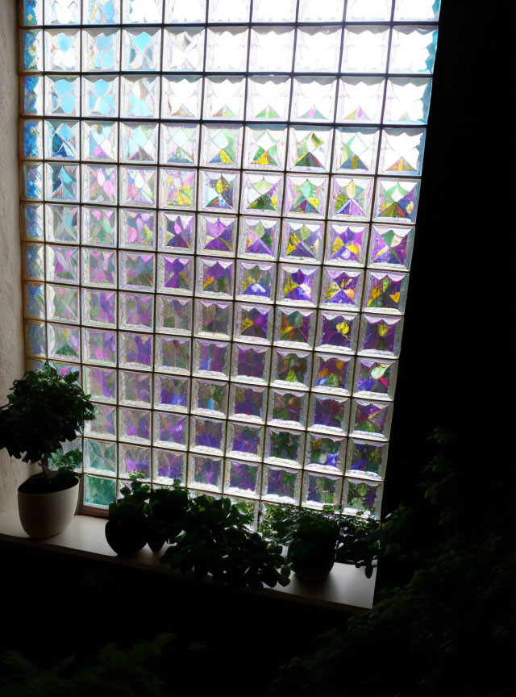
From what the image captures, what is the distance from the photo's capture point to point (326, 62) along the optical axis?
2107 mm

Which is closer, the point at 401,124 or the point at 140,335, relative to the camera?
the point at 401,124

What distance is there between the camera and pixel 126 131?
7.62ft

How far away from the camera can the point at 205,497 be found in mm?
2221

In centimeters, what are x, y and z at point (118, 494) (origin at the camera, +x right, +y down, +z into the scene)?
(-70, 73, 267)

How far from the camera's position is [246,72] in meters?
2.16

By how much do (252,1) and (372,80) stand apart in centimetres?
58

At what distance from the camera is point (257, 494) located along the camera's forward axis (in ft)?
8.14

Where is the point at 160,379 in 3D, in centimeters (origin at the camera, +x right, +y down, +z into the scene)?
(-46, 15, 251)

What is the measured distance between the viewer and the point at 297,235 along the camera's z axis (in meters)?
2.24

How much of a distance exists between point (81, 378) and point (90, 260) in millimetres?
574

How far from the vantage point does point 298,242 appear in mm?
2240

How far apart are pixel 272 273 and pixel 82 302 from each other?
3.02ft

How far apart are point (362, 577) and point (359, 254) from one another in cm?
139

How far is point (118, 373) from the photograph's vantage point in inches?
99.7

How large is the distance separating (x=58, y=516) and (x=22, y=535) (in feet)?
0.66

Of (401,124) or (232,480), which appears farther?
(232,480)

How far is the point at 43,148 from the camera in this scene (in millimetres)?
2408

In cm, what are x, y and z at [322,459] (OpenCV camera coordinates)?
(29, 50, 239)

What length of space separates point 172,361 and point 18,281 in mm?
827
